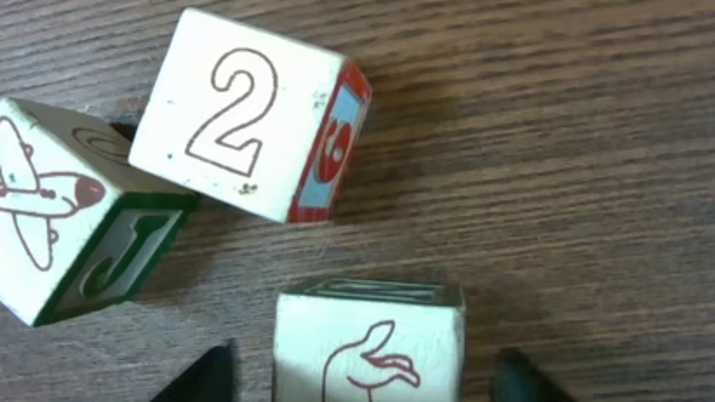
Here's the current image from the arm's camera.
(1) How far away from the viewer does the surface at (606, 368) sit?
Solution: ~4.3 inches
(2) How far is the surface at (60, 6) from where the picture was taken?
Solution: ~5.2 inches
(3) how much deeper in the frame is the surface at (233, 239) than the surface at (28, 136)
Solution: ~1.0 inches
(4) Quick one: depth of the surface at (122, 94)?
Solution: ~5.1 inches
(5) Say the depth of the surface at (595, 6).
Solution: ~4.4 inches
(6) Check: the surface at (312, 265) nearer than 2 inches to camera?
Solution: No
(7) What's the spatial distance between the surface at (595, 6) and the surface at (28, 136)?
Solution: ~4.3 inches
